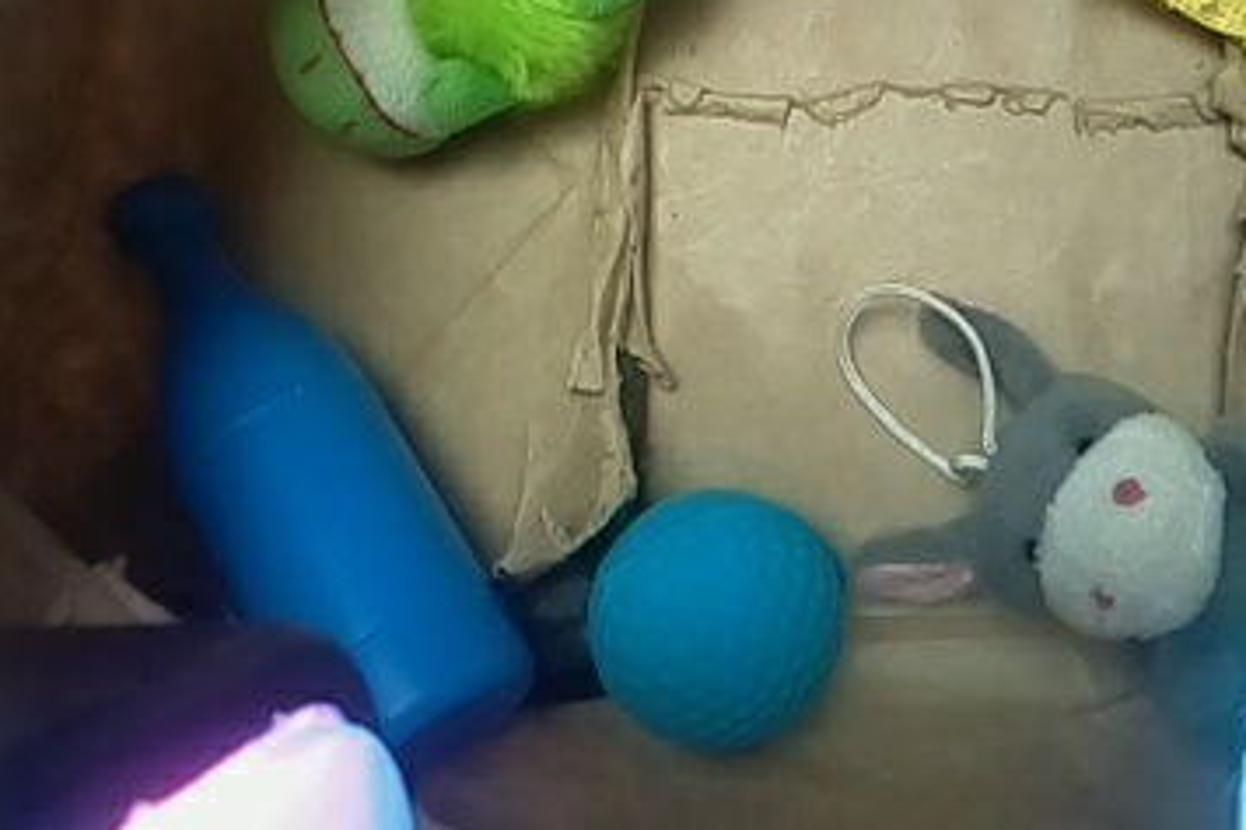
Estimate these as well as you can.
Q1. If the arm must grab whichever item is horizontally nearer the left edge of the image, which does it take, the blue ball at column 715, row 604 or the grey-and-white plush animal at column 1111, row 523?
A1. The blue ball.

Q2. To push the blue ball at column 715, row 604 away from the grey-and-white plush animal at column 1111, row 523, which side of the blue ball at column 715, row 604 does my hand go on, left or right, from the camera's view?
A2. Right.

